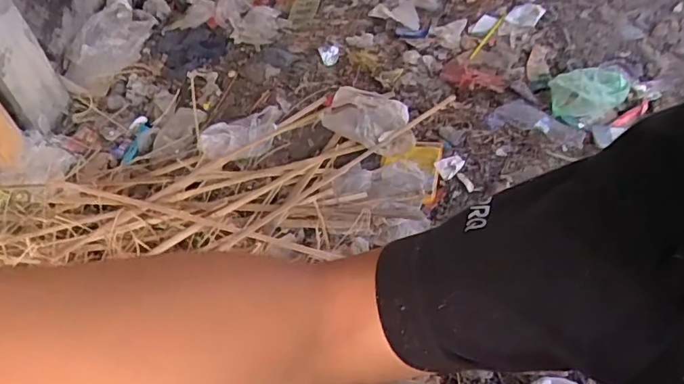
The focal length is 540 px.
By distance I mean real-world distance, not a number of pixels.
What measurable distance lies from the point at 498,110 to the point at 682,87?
1.382 feet

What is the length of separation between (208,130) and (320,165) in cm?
27.0

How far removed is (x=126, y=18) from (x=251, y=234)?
0.913 meters

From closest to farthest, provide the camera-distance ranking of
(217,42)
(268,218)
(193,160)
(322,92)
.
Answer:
(268,218), (193,160), (322,92), (217,42)

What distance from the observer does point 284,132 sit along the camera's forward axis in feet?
4.118

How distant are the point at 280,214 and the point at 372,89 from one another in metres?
0.436

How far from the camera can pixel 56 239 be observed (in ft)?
3.683

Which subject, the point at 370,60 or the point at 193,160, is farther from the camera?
the point at 370,60

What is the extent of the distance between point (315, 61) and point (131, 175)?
54.0 cm

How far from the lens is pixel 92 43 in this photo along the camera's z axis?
1.525m

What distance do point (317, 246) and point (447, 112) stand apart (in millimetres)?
441

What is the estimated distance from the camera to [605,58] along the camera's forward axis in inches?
51.49

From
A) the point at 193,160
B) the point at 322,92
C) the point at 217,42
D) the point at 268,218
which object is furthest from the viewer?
the point at 217,42

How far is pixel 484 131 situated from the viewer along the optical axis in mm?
1187

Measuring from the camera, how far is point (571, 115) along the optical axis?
3.884 feet

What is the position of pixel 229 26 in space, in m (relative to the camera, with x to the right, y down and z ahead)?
(-0.330, -0.487, 1.585)

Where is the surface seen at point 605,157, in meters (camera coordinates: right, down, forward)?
(0.133, -0.017, 0.271)

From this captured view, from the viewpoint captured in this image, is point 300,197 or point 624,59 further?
point 624,59

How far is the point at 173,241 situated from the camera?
1.116 meters

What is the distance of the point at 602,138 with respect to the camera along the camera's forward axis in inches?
44.98

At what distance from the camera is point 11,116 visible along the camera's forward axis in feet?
4.210

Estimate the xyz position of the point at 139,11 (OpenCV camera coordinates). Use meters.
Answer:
(-0.618, -0.554, 1.647)

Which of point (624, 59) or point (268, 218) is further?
point (624, 59)
